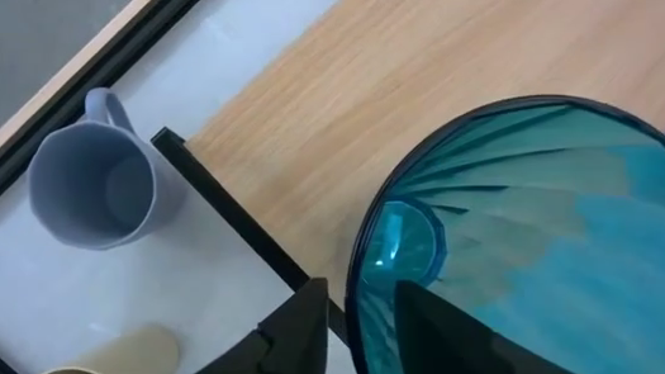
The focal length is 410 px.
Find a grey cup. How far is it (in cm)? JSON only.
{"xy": [94, 184], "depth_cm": 35.8}
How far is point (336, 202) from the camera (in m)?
0.26
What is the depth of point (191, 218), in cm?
40.0
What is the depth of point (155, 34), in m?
0.40
